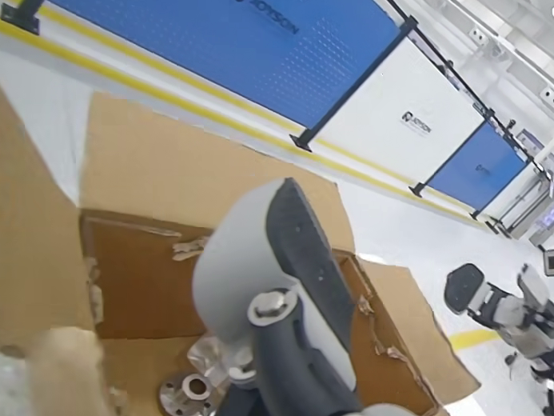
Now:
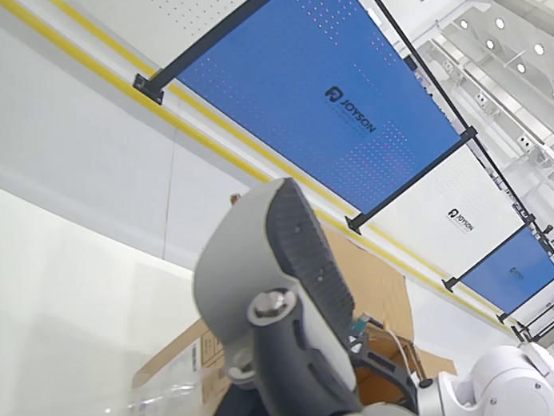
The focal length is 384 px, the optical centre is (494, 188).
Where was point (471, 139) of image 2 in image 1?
[412, 31]
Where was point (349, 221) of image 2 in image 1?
[295, 139]
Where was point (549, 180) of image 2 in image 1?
[507, 74]
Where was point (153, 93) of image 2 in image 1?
[26, 22]
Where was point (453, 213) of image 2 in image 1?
[407, 116]
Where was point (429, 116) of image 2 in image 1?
[367, 14]
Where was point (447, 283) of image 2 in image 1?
[414, 189]
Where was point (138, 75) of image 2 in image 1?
[4, 5]
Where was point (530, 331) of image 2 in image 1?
[503, 224]
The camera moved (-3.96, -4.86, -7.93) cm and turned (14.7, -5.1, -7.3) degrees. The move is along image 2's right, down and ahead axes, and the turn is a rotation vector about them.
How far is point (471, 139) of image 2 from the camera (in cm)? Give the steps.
Same point in image 1: (412, 31)
Lens distortion: small
Without the rotation = (412, 31) rotated by (-14.7, 5.1, 7.3) degrees = (464, 132)
Parallax in x = 464 - 471 = -7 px, too small to triangulate
Depth by eye ≈ 292.5 cm
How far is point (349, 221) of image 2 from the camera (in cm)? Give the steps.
Same point in image 1: (295, 139)
Lens distortion: small
Without the rotation = (295, 139) rotated by (-14.7, 5.1, 7.3) degrees = (339, 216)
Parallax in x = 339 - 349 = -10 px
Pixels from centre = 339 - 494 = -155 px
Depth = (focal length · move right - pixels from centre · move ahead) / parallax = (384 · (-3.96) - (-155) · (-7.93)) / (-10) = (-1520.64 - 1229.15) / (-10) = -2749.79 / (-10) = 275.0 cm
